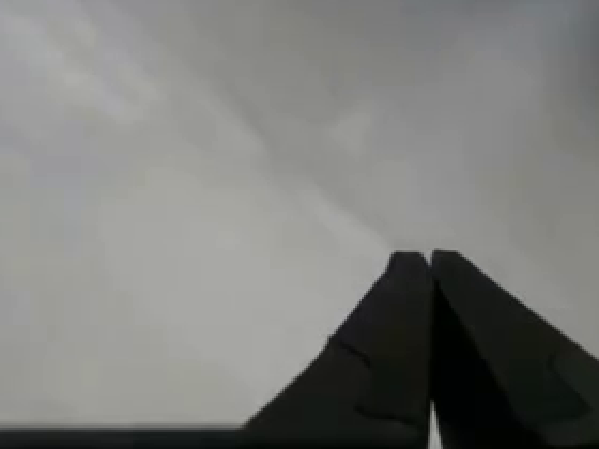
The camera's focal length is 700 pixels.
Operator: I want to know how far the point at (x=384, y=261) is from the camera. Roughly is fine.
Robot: Approximately 9 inches.
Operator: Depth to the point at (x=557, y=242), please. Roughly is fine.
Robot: Roughly 9 inches from the viewpoint.
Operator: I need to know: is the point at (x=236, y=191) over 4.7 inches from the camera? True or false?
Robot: true
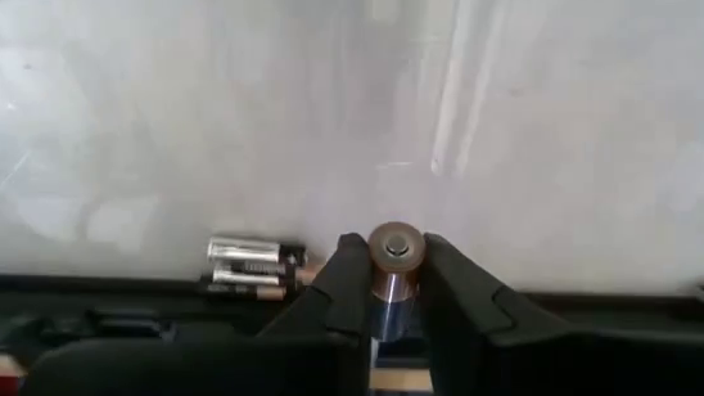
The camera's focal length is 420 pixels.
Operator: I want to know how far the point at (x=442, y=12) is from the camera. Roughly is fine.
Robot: Approximately 4 inches.
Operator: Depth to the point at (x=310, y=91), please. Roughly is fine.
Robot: Roughly 5 inches from the viewpoint.
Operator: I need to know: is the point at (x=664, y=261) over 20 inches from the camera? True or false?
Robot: false
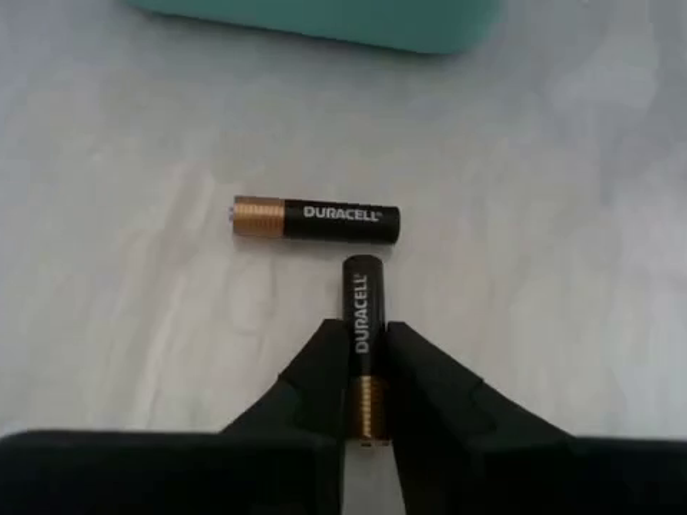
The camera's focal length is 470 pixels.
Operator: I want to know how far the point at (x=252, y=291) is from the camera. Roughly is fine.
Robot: Approximately 4 inches.
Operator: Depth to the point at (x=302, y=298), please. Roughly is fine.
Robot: Roughly 4 inches from the viewpoint.
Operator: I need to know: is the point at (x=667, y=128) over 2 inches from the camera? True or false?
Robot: true
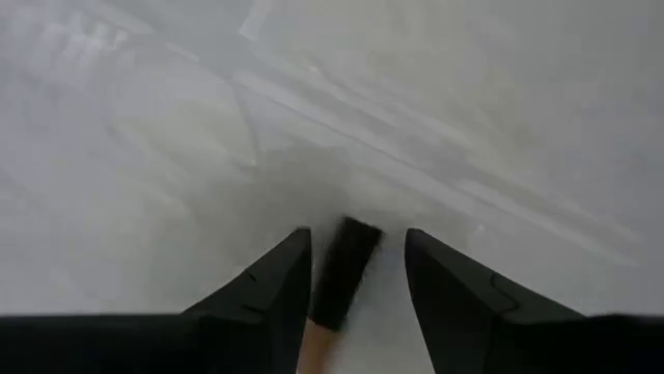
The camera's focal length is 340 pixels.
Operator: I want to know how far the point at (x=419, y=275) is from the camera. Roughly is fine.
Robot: Approximately 4 inches.
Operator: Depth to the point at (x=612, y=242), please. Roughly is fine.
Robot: Roughly 5 inches from the viewpoint.
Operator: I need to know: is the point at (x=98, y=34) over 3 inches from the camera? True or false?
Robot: true
